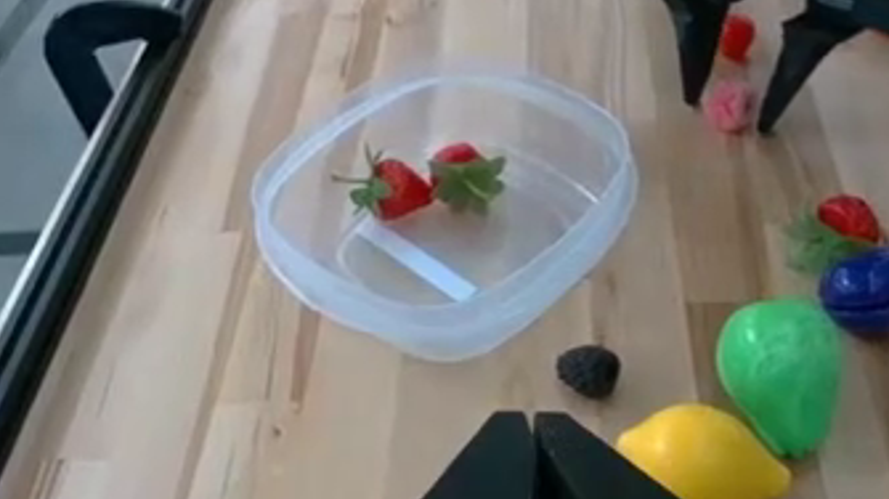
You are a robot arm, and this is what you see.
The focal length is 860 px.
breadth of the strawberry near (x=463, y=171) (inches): 1.5
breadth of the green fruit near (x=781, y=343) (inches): 1.8
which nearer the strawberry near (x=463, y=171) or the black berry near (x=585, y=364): black berry
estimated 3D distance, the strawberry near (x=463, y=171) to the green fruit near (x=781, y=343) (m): 0.209
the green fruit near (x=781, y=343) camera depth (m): 0.331
